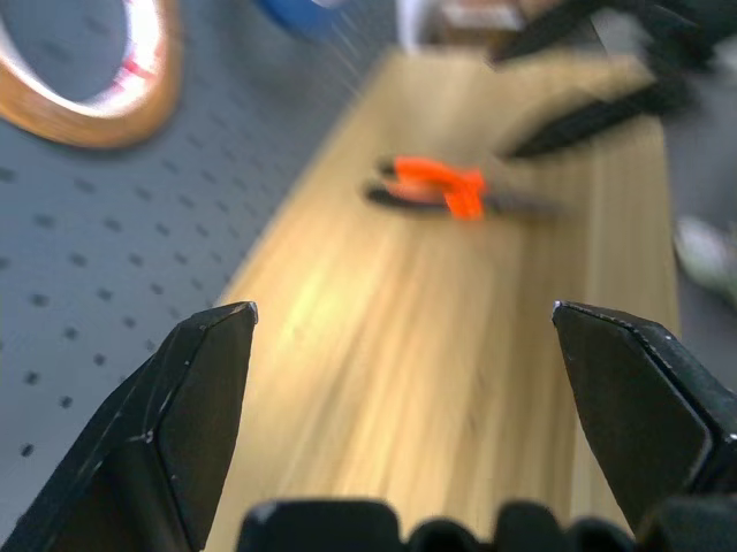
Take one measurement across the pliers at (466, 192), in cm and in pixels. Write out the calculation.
True size ~ 14.0 cm
Edge pixels: (381, 177), (563, 209)
Apparent size = sqrt((563 - 381)**2 + (209 - 177)**2) = 185 px
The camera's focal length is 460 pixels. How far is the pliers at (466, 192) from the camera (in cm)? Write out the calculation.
Distance = focal length * true size / apparent size = 460 * 14.0 / 185 = 34.8 cm
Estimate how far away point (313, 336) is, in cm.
28.7
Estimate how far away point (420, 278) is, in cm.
30.7
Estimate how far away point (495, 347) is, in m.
0.27
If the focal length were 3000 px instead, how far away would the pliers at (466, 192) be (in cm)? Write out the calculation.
Distance = focal length * true size / apparent size = 3000 * 14.0 / 185 = 227.0 cm
